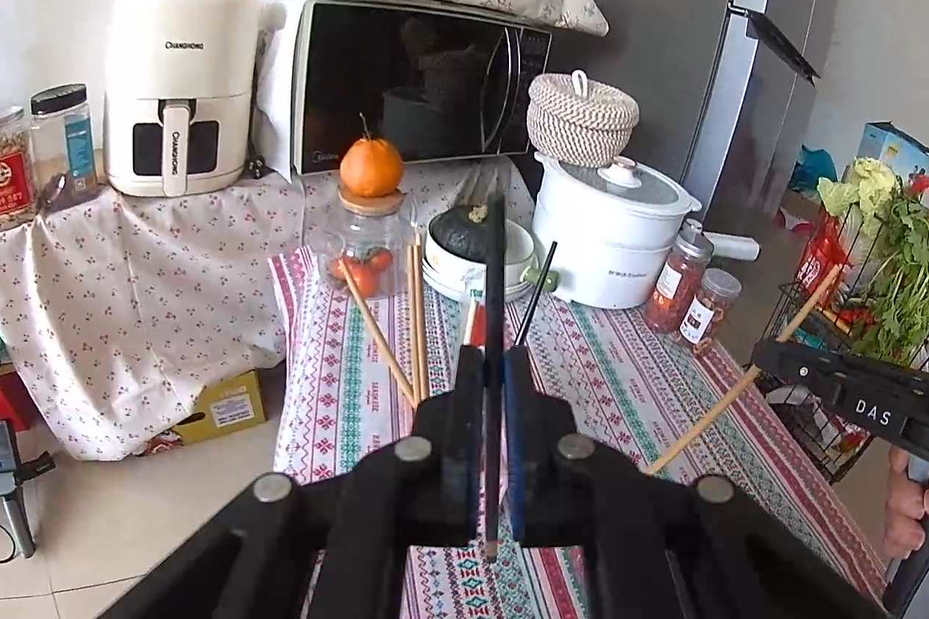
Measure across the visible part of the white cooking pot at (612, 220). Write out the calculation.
Actual size ≈ 21.9 cm
Opposite edges: (610, 308), (620, 157)
Size in pixels = √((620 − 610)² + (308 − 157)²) = 151 px
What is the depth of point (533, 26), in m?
0.723
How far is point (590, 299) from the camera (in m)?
0.636
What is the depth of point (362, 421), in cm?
40.1
